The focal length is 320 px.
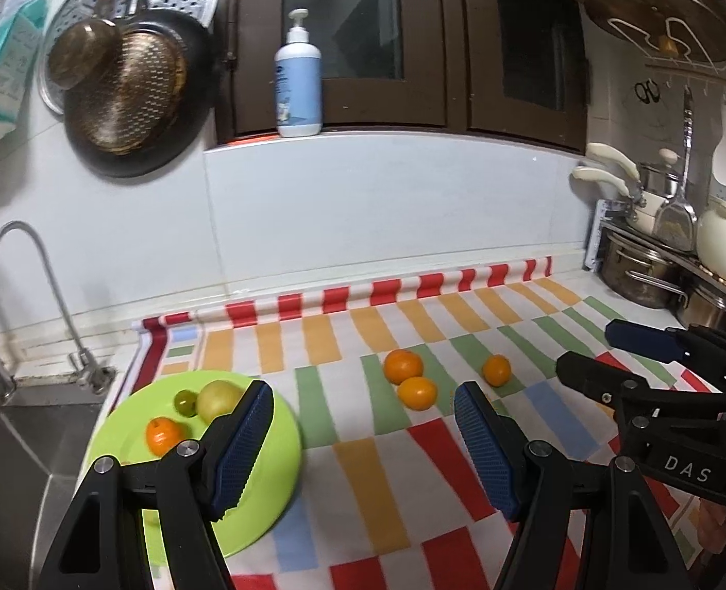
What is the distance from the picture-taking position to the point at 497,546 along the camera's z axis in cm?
16.0

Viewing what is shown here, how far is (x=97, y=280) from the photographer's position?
351 mm

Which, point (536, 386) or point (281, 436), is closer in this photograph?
point (281, 436)

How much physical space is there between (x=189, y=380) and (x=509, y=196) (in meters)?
0.543

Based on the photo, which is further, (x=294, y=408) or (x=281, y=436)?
(x=294, y=408)

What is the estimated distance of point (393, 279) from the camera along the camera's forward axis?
0.465 metres

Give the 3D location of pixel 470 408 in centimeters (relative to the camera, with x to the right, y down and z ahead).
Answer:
(3.7, 3.9, 9.9)

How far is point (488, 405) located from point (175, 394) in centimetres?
31.8

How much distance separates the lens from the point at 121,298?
0.377 m

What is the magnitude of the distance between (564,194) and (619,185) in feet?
0.404

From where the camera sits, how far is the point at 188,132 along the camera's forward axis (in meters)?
0.301

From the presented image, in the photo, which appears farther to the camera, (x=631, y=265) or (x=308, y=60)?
(x=631, y=265)

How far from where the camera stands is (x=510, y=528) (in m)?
0.172

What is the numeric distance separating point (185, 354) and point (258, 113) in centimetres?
35.3

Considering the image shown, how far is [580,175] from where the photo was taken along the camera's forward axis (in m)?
0.469

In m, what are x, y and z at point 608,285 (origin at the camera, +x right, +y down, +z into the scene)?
(0.517, -0.025, 0.523)

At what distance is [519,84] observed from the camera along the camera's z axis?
455 mm
